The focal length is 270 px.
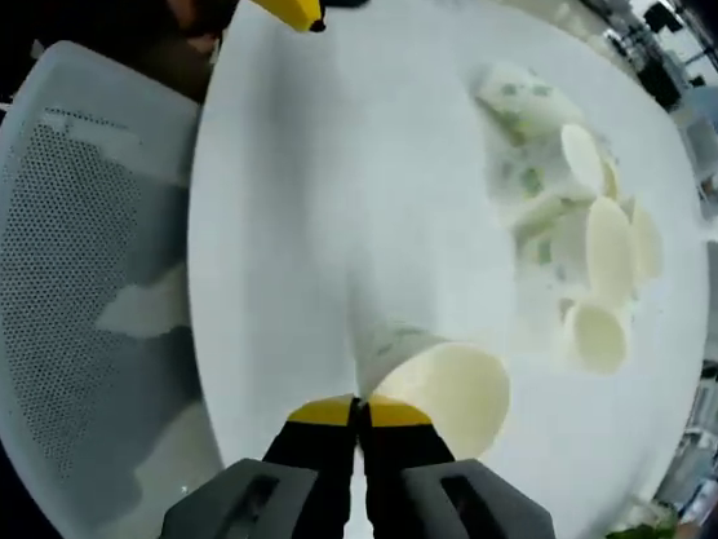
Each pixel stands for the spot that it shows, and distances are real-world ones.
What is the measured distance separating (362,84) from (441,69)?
8.6 cm

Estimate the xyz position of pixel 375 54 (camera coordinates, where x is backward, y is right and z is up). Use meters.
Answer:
(-0.202, 0.016, 0.204)

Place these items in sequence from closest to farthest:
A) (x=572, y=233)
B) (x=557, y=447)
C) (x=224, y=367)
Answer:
(x=572, y=233) → (x=224, y=367) → (x=557, y=447)

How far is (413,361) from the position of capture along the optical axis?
108 mm

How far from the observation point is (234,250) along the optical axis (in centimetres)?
18.3

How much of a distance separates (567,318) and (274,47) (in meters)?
0.386

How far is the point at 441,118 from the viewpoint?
20.3cm

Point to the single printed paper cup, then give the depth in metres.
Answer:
[441, 381], 0.111 metres

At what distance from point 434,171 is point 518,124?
0.116 meters

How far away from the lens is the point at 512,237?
20.2 cm

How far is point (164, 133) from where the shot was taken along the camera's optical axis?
16.9 centimetres

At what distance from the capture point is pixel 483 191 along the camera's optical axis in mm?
202

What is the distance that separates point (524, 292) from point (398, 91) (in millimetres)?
203

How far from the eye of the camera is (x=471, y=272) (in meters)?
0.197

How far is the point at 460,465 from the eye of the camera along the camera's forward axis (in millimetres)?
58

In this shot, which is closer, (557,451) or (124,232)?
(124,232)

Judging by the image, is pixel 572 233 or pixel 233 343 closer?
pixel 572 233

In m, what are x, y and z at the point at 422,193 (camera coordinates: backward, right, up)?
(-0.197, 0.048, 0.057)

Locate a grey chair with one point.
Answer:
(60,259)
